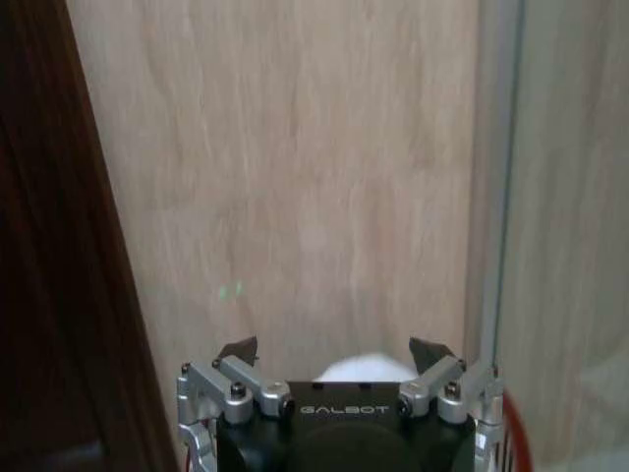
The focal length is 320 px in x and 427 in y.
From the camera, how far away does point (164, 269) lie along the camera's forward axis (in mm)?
454

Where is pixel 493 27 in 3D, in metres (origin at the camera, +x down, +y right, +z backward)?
(-0.200, 0.221, -0.397)

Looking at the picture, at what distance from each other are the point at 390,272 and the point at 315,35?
0.271 m

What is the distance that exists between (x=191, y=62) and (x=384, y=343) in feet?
1.354

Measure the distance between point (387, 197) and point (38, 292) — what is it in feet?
2.003

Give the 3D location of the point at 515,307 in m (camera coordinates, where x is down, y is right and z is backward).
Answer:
(0.077, 0.301, -0.482)

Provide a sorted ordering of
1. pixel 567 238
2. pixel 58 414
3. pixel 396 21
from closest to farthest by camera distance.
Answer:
1. pixel 396 21
2. pixel 567 238
3. pixel 58 414

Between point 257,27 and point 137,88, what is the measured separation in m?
0.162

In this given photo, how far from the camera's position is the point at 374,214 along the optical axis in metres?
0.464

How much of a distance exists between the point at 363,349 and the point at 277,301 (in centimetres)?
15.1

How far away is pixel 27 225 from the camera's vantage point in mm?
523

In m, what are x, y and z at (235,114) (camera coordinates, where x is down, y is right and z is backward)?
(-0.123, -0.108, -0.415)

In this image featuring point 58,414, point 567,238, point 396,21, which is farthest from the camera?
point 58,414

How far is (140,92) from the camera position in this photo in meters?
0.398

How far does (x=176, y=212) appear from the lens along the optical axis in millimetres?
437

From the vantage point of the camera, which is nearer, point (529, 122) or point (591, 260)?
point (529, 122)

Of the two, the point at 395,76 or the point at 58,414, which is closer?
the point at 395,76

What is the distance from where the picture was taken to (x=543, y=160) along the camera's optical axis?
45.2 cm

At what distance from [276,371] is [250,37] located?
0.365 m

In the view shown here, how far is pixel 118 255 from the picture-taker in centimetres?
42.7

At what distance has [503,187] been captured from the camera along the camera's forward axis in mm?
433

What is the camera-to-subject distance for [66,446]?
63.9 cm

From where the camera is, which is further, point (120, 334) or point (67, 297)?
point (67, 297)
